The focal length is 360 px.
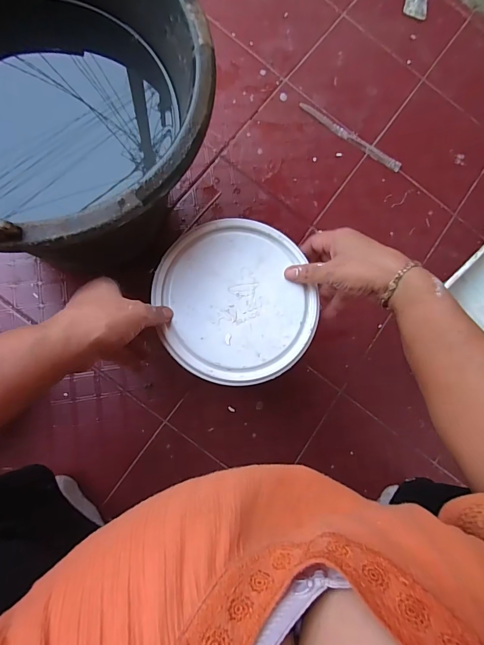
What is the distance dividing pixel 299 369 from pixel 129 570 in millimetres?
422

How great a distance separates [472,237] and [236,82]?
1.632 ft

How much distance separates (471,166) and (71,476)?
0.848 meters

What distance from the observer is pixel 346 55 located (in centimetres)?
65.9

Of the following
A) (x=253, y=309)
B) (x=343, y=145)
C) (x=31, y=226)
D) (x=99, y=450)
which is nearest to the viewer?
(x=31, y=226)

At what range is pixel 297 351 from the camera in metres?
0.386

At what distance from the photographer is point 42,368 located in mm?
250

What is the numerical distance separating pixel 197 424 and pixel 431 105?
0.712 metres

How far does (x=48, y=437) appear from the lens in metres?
0.498

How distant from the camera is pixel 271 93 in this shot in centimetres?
63.2

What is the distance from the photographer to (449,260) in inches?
24.71

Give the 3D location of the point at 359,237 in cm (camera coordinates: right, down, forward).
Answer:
(11.6, -8.4, 35.5)

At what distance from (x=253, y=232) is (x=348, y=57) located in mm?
503

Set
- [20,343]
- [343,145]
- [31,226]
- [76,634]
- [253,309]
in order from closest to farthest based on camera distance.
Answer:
[76,634] → [20,343] → [31,226] → [253,309] → [343,145]

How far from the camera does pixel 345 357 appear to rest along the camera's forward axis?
23.16 inches

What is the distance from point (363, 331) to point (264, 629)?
19.08 inches

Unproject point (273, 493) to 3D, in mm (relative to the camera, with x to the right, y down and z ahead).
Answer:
(23, 124, 262)

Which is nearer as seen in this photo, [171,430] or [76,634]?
[76,634]

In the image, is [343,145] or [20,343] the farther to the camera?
[343,145]

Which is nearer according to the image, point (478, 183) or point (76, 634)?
point (76, 634)

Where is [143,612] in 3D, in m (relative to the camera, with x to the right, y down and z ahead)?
(-0.044, 0.131, 0.163)

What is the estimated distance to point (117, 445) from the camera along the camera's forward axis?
0.517 metres

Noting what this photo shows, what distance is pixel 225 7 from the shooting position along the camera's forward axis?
63.2 centimetres
